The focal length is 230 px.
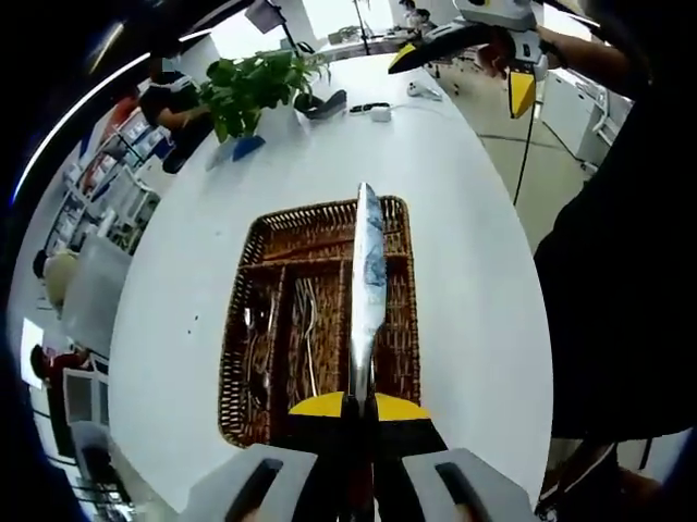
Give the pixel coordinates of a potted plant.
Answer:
(259, 85)

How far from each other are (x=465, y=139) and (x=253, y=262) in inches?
20.24

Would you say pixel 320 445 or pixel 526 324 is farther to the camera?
pixel 526 324

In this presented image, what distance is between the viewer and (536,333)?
24.3cm

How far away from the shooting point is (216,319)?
0.350 meters

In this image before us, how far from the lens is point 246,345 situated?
0.309 m

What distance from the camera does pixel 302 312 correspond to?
31.2cm

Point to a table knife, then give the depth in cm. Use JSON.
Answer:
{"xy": [367, 277], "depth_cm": 13.1}

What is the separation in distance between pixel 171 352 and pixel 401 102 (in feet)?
2.917

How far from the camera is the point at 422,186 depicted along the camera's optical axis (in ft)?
1.229

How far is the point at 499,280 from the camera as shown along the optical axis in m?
0.284

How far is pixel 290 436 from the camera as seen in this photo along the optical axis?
0.063 meters

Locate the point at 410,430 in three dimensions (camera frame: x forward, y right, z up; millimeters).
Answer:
(69, 17, -53)

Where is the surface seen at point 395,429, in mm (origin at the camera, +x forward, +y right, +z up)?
(70, 12, -53)

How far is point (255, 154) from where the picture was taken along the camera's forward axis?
1.826 feet

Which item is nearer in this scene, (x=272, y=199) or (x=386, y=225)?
(x=386, y=225)

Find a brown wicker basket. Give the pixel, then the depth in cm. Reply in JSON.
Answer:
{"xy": [322, 210], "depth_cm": 33.9}

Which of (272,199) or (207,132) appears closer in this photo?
(272,199)

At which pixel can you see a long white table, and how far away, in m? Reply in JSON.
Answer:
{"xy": [463, 272], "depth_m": 0.299}

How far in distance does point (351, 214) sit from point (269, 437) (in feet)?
1.097

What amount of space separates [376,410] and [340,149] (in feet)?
1.736
